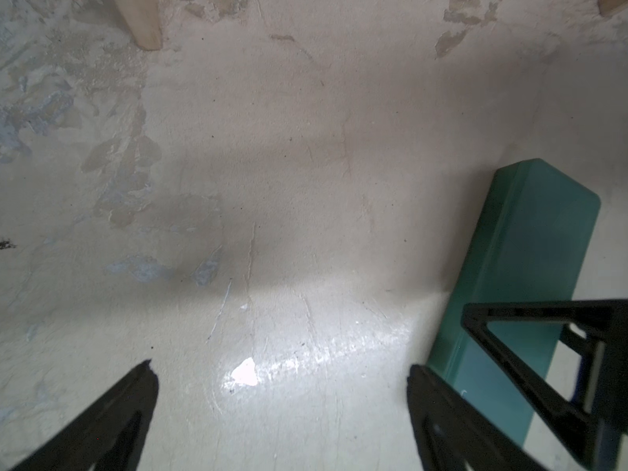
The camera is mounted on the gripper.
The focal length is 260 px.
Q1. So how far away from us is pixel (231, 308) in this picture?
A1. 0.170 m.

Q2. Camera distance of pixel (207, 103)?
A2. 0.166 m.

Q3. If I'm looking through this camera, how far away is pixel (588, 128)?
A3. 0.252 m.

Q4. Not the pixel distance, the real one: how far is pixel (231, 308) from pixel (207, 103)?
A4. 0.129 m.

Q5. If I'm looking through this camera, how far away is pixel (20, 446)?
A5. 0.138 m.

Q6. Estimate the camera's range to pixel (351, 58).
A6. 0.194 m.

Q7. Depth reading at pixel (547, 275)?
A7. 0.210 m.

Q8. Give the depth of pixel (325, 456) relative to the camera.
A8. 0.188 m.

